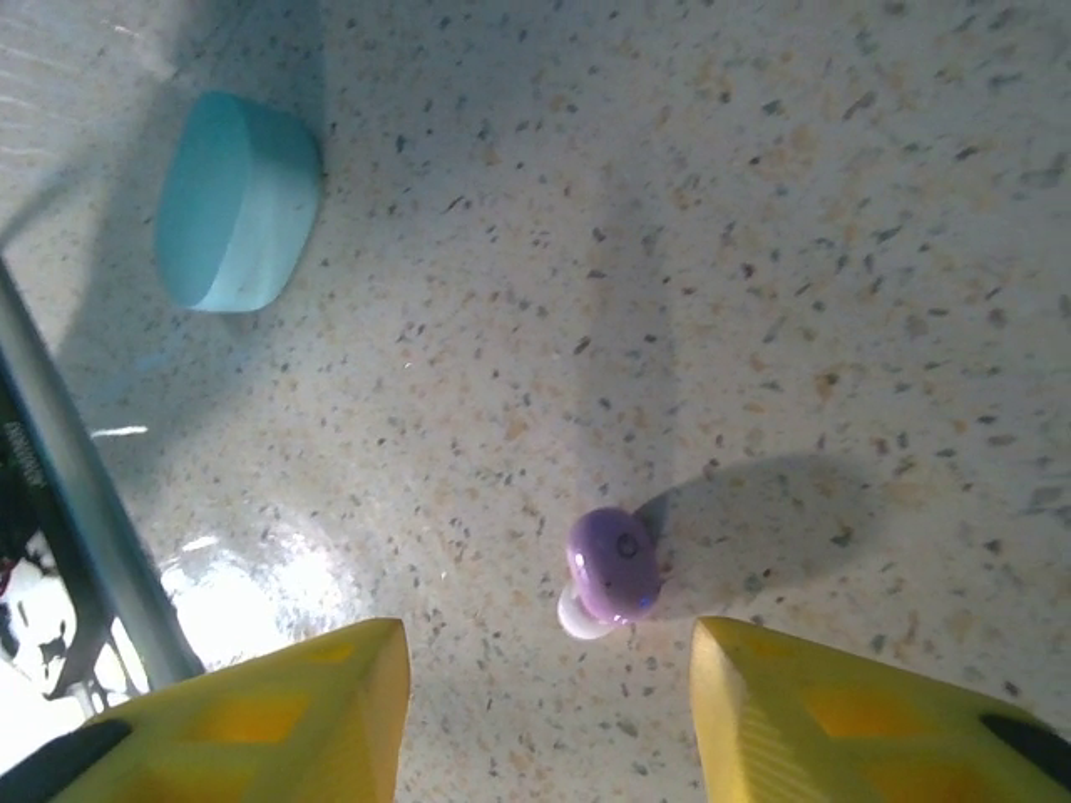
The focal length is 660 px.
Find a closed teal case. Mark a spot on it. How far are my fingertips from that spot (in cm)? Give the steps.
Where the fingertips would meet: at (547, 651), depth ≈ 9.3 cm
Closed teal case: at (240, 201), depth ≈ 16.1 cm
Ahead = object depth − fingertip depth = 16.1 − 9.3 = 6.8 cm
Right of the fingertips ≈ -7.5 cm
Down from the fingertips ≈ -8.6 cm
Distance = √(ahead² + right² + down²) = √(6.8² + (-7.5)² + (-8.6)²) = 13.3 cm
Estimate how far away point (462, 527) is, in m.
0.155
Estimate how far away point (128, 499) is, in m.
0.263
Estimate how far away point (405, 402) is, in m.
0.164
